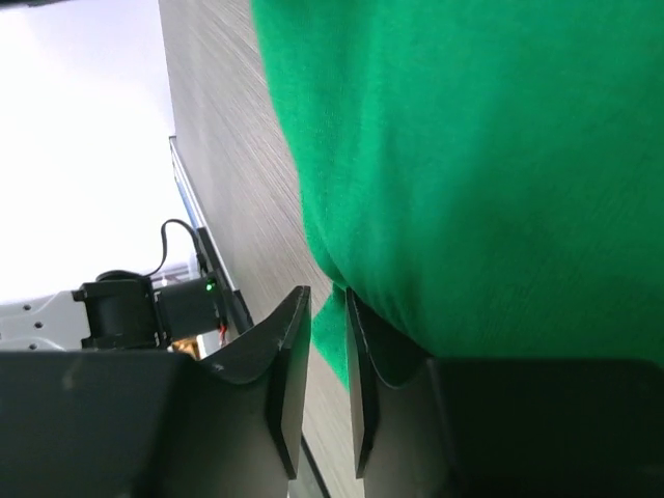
### How far do the fingertips need to slide left or right to match up with the green cloth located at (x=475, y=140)? (Unit: meters) Round it.
Looks like 0.03 m right.

